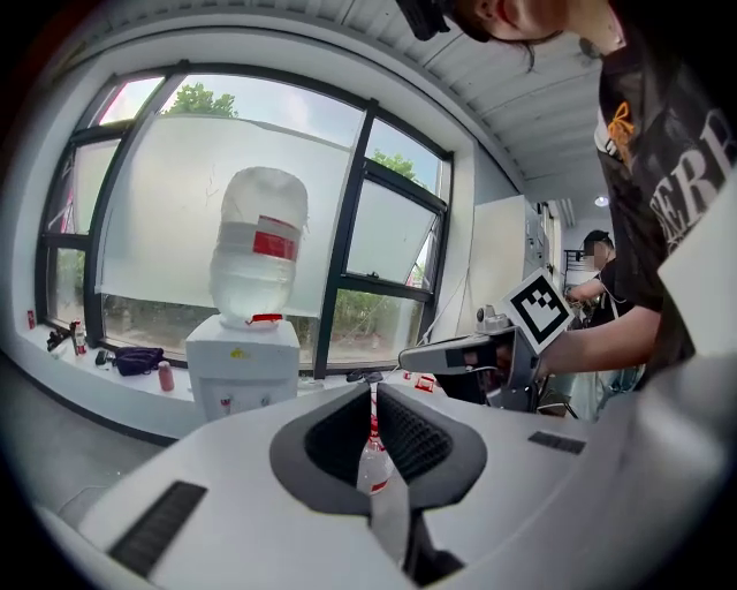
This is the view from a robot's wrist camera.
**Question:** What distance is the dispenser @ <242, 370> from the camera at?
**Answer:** 37.3 centimeters.

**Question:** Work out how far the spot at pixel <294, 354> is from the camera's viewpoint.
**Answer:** 44.7 centimeters.

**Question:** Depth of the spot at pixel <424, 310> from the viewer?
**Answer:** 158.5 centimeters.

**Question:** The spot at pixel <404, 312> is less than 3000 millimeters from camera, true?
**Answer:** Yep.

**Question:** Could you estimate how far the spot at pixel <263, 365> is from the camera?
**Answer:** 40.2 centimeters.

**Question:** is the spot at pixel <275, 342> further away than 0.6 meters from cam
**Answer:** Nope.

